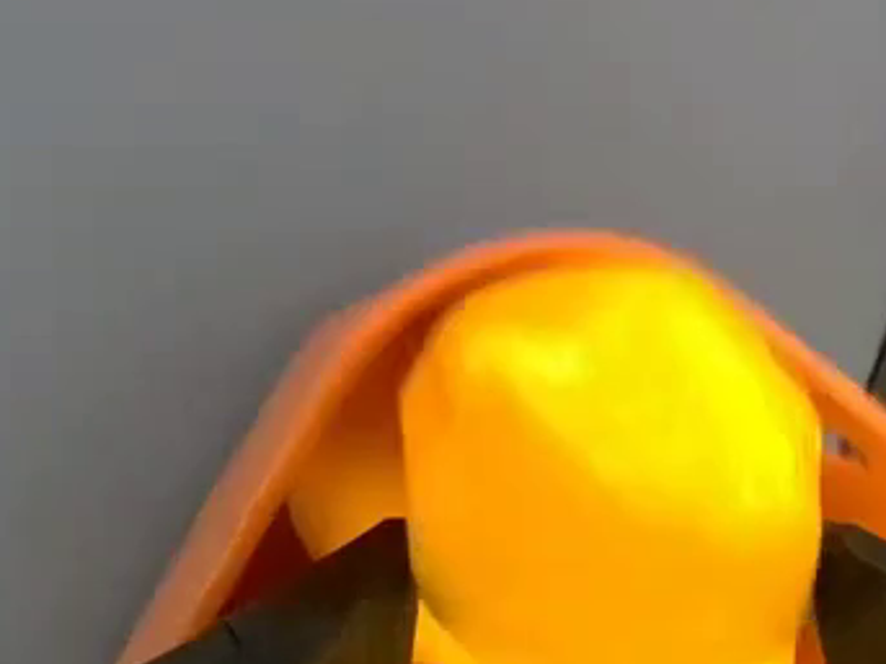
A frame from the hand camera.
> How far away from the viewer does the yellow lemon at (610,484) sit? Measure in inches. Number only.
3.3
